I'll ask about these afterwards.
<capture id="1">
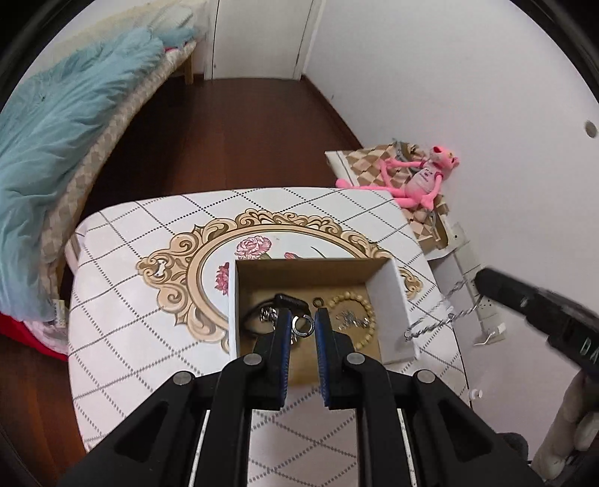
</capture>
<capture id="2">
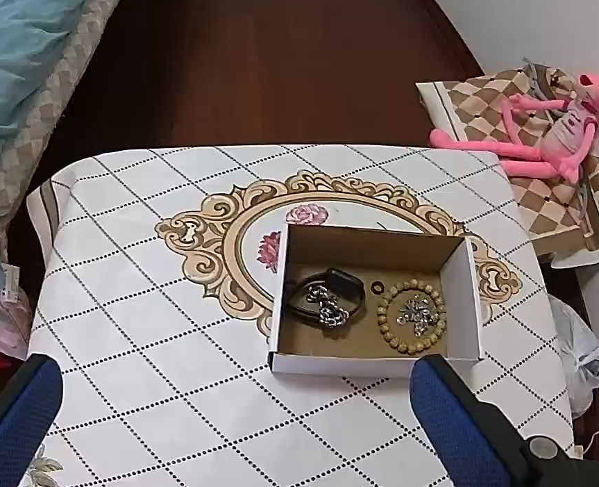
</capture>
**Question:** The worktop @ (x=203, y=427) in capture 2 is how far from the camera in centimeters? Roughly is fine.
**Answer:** 35

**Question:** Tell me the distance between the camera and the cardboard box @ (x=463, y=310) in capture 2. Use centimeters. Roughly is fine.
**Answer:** 38

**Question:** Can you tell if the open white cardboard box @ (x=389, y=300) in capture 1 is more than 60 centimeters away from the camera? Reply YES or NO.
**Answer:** NO.

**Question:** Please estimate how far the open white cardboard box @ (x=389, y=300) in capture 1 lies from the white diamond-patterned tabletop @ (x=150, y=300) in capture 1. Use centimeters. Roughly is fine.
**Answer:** 29

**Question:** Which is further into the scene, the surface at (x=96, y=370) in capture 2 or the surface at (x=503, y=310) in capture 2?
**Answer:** surface at (x=503, y=310) in capture 2

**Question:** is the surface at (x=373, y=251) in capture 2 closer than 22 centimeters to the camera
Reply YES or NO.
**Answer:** NO.

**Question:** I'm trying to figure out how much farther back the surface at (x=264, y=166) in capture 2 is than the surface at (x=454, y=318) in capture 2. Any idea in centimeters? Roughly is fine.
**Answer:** 11

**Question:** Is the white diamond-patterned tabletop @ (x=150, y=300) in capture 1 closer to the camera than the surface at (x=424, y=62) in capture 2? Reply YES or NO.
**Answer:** YES.

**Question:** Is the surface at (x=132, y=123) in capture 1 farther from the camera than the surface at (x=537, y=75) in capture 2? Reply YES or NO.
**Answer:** YES.

